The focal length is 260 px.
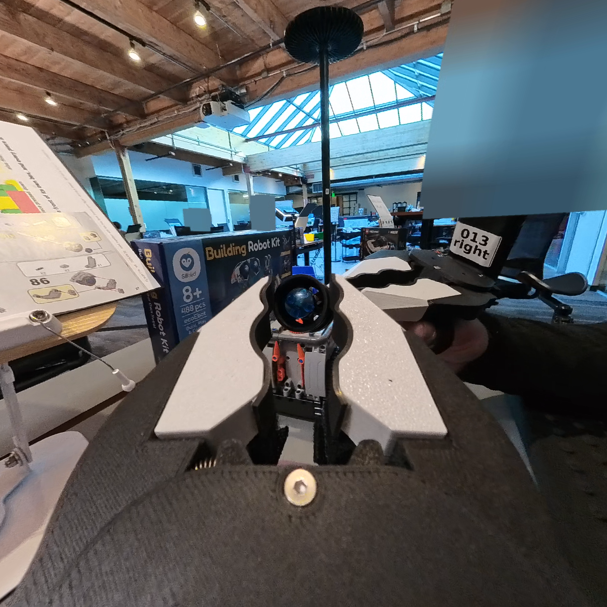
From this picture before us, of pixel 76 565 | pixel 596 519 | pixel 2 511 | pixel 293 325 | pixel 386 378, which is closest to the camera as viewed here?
pixel 76 565

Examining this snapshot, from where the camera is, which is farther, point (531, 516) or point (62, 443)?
point (62, 443)

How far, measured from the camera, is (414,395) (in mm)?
71

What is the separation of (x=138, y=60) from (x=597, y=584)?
5.509m

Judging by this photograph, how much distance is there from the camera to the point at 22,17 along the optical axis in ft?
9.965

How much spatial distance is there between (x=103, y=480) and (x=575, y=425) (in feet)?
1.323

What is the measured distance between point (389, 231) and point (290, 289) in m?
1.813

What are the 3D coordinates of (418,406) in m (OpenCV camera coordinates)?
(0.030, 0.027, 0.068)

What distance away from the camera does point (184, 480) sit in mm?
50

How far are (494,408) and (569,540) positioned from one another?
0.527 feet

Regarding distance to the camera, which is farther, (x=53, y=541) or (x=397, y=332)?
(x=397, y=332)

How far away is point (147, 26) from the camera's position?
308.6cm

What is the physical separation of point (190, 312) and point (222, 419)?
0.324 meters

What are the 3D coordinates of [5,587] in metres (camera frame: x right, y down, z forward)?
(-0.210, 0.200, 0.181)

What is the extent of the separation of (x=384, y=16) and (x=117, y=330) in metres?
4.603

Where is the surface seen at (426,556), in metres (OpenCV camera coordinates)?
(0.019, 0.040, 0.041)

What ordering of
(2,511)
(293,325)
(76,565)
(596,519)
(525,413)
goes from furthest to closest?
(525,413), (2,511), (596,519), (293,325), (76,565)

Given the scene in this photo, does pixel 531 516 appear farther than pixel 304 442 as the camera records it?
No

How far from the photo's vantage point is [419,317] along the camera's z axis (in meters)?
0.173

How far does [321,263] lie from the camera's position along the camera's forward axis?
4.784 metres

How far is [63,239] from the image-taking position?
275 millimetres

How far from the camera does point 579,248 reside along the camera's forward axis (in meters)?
3.680

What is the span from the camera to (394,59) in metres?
3.386
